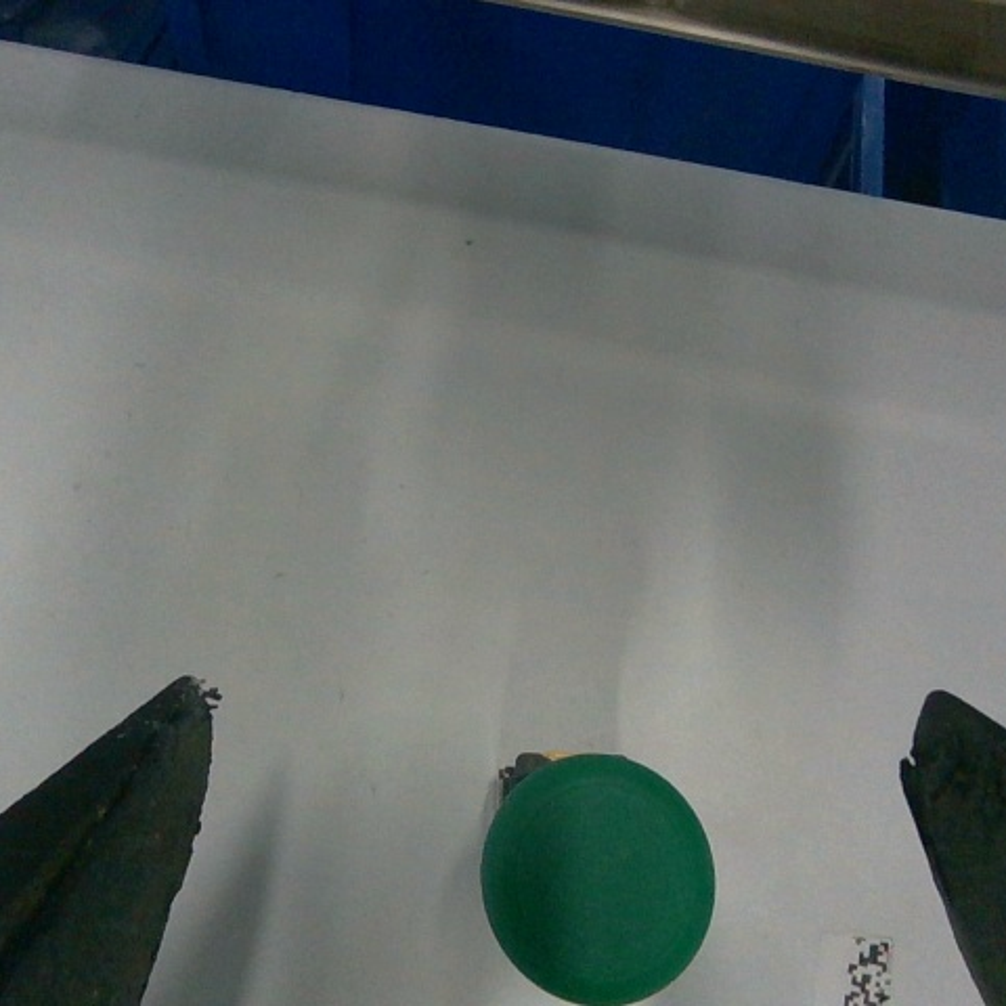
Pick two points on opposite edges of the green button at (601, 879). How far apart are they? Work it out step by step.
True size ≈ 3.8 cm
Endpoints: (480, 879), (715, 879)
Size in the image = 715 - 480 = 235 px
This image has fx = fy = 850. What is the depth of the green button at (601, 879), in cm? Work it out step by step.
Distance = focal length · true size / size in the image = 850 · 3.8 / 235 = 13.7 cm
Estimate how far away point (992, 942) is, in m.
0.085
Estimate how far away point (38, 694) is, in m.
0.217
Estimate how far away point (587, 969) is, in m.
0.130
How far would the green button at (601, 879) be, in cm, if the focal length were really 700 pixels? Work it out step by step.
Distance = focal length · true size / size in the image = 700 · 3.8 / 235 = 11.3 cm
